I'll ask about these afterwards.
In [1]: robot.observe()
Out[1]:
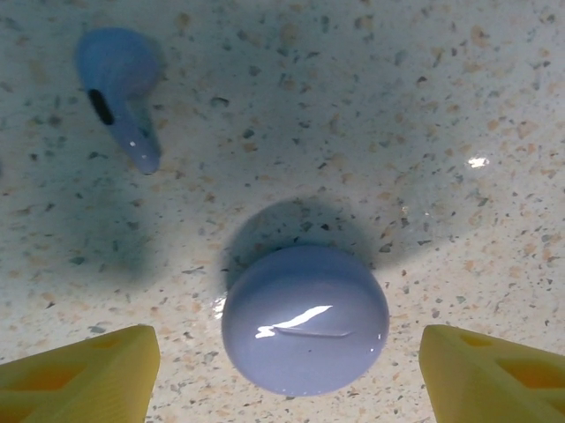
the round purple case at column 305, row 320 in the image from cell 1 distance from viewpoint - 9.3 cm
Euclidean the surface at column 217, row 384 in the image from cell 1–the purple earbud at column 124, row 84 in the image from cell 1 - 10.5 cm
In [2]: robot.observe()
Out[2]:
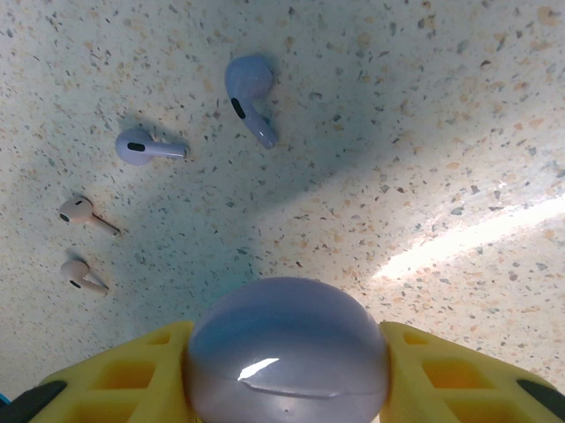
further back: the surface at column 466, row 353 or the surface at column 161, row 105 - the surface at column 161, row 105
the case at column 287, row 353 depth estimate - 7.0 cm
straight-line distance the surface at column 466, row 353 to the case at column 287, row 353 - 3.8 cm
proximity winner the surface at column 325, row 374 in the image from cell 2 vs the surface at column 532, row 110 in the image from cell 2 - the surface at column 325, row 374 in the image from cell 2
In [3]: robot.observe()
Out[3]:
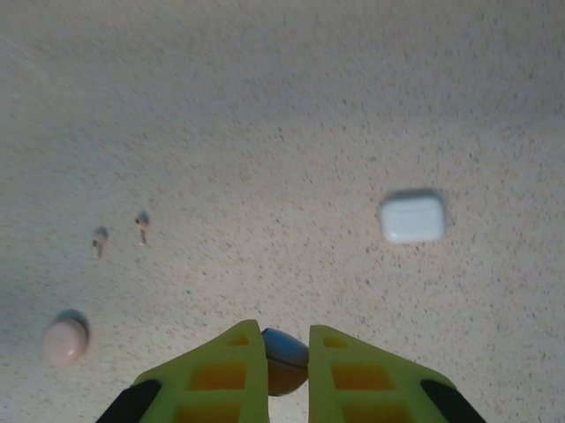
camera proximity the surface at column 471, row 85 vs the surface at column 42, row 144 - the surface at column 471, row 85
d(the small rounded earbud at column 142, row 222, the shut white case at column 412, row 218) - 29.1 cm
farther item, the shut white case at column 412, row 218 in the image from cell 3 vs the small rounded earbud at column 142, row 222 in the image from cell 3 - the small rounded earbud
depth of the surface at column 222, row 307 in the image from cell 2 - 7.9 cm
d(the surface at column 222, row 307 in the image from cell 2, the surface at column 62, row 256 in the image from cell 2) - 20.6 cm
